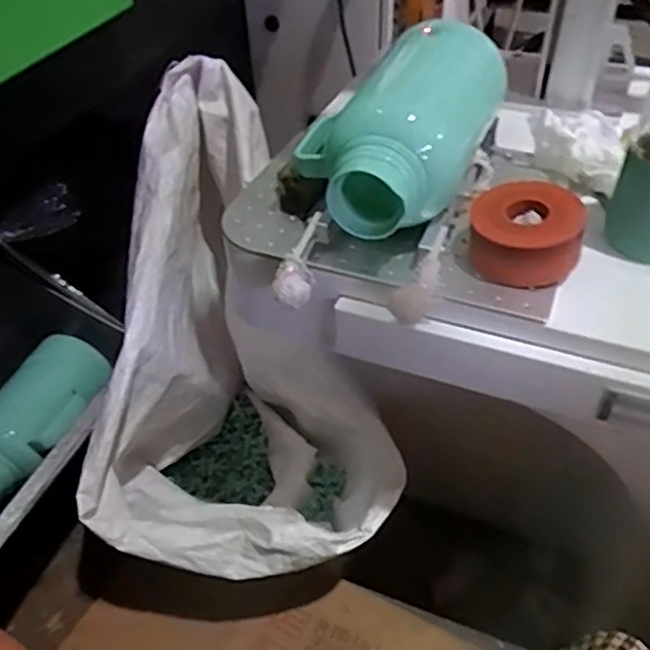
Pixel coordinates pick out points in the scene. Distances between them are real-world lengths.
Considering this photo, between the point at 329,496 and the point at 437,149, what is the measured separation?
624 millimetres

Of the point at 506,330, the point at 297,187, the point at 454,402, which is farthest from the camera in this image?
the point at 454,402

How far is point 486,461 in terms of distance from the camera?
0.987m

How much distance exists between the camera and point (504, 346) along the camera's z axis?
585 millimetres

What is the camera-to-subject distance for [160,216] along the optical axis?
3.116ft

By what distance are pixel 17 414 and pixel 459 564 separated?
729mm

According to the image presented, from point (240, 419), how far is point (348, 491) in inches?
11.18

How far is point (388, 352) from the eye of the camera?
687mm

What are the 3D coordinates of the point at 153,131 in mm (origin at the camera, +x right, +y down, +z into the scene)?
(-274, -310, 1062)

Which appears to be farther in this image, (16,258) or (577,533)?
(577,533)

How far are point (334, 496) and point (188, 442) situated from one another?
0.909 ft

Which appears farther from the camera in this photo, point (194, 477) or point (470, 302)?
point (194, 477)

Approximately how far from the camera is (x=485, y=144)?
2.477 feet

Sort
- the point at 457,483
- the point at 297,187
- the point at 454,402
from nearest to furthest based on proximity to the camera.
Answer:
1. the point at 297,187
2. the point at 454,402
3. the point at 457,483

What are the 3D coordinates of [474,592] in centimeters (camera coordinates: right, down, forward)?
(25.8, 46.1, 114.3)

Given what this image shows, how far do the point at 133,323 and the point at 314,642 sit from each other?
502 mm

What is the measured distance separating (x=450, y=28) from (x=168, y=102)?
557 mm

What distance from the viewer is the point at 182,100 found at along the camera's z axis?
1.095 m

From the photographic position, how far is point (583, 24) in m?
0.785

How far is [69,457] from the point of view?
0.874m

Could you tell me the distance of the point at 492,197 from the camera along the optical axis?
618mm

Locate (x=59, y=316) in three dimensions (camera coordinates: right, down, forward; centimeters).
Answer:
(-41.2, -1.4, 103.0)
